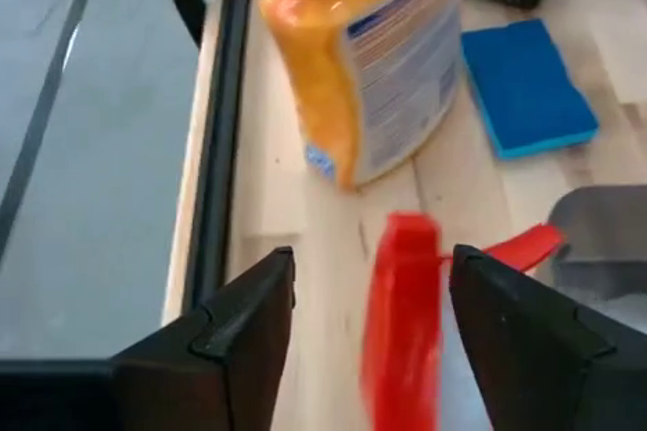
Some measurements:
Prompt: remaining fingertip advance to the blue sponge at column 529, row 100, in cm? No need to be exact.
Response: About 21 cm.

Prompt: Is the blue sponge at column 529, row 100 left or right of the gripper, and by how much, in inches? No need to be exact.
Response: About 5 in right.

